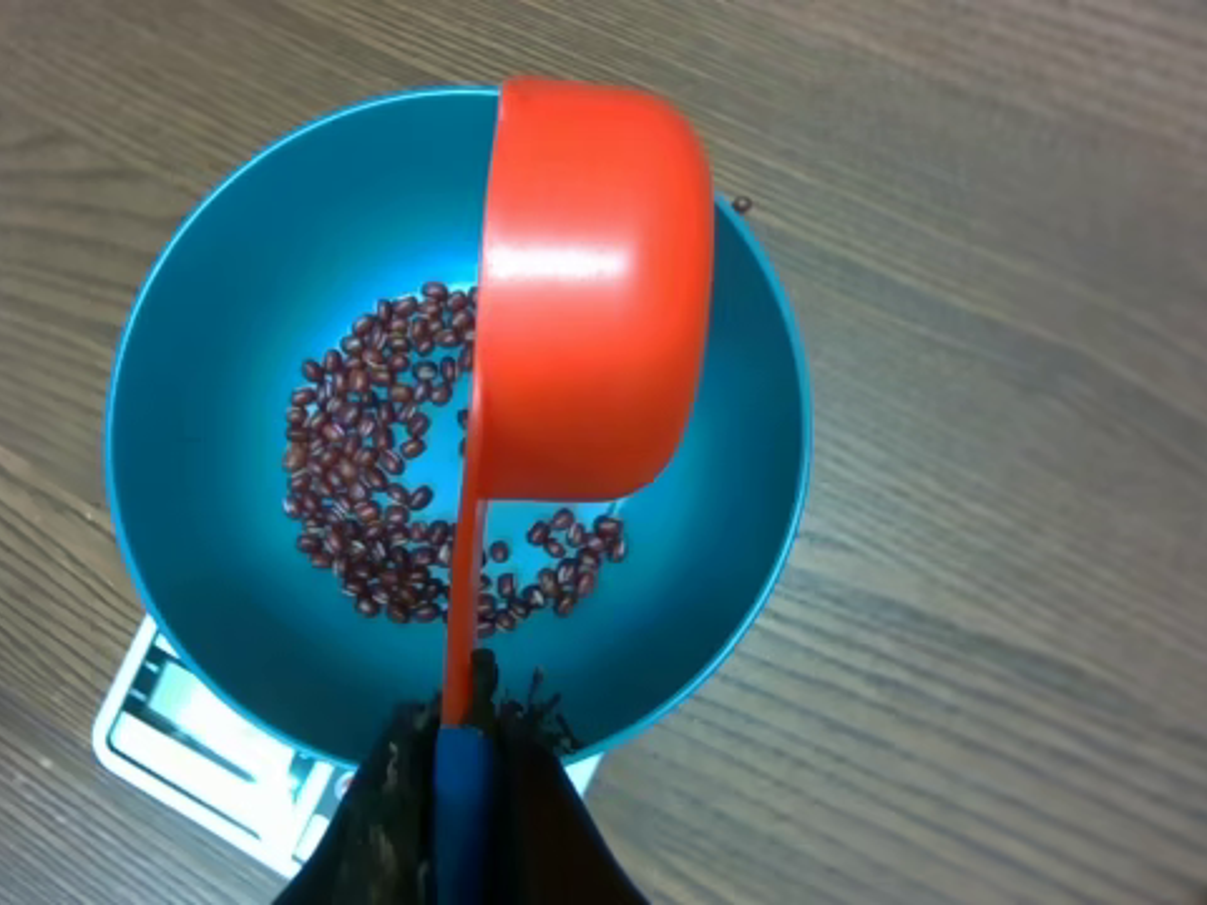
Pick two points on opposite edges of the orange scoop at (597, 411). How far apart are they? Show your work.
Physical size ≈ 2.7 cm
Edges: (475, 400), (685, 419)
Apparent size = √((685 - 475)² + (419 - 400)²) = 211 px
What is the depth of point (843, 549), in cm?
27.9
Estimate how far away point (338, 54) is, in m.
0.33
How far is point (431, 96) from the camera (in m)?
0.20
